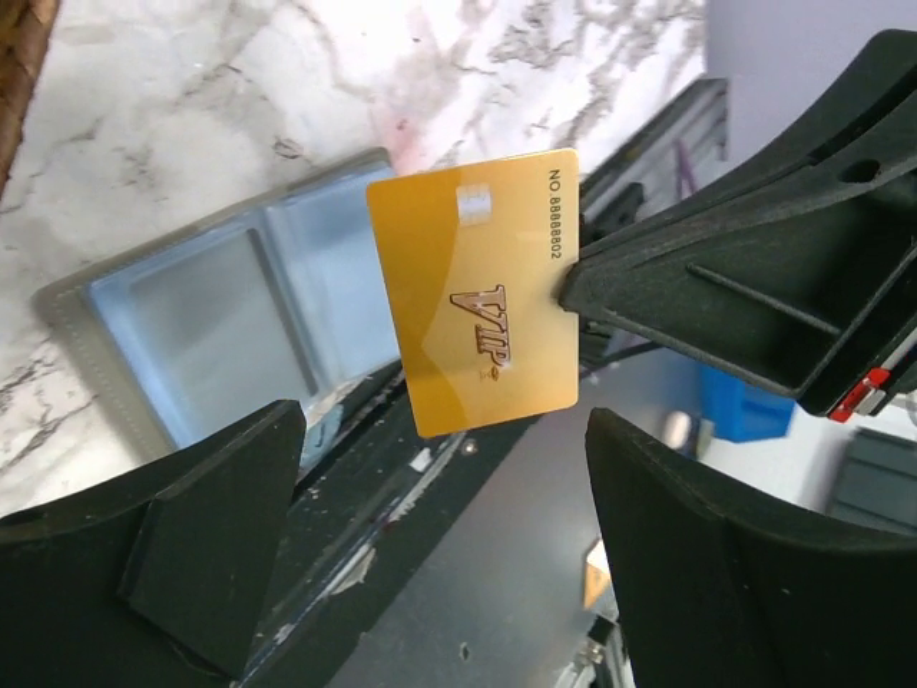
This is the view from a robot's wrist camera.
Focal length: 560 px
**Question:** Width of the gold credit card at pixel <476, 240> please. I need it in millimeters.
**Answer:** 48 mm

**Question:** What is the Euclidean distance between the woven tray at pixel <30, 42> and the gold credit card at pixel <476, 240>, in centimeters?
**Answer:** 10.1 cm

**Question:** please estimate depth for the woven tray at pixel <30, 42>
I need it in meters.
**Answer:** 0.108 m

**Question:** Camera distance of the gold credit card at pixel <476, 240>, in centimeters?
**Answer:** 14.7 cm

